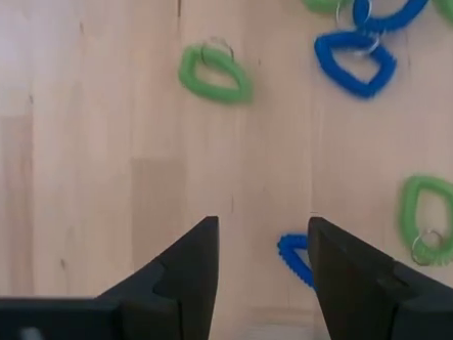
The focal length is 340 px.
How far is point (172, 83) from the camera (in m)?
0.261
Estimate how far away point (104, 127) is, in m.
0.271
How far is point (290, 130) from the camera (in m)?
0.241
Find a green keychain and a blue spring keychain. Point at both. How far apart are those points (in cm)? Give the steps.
Green keychain: pixel (428, 255), depth ≈ 21.8 cm
Blue spring keychain: pixel (360, 40), depth ≈ 22.6 cm
Gap across the image ≈ 15.1 cm
Depth gap = 22.6 − 21.8 = 0.8 cm
Total distance = √(gap across the image² + depth gap²) = √(15.1² + 0.8²) = 15.1 cm
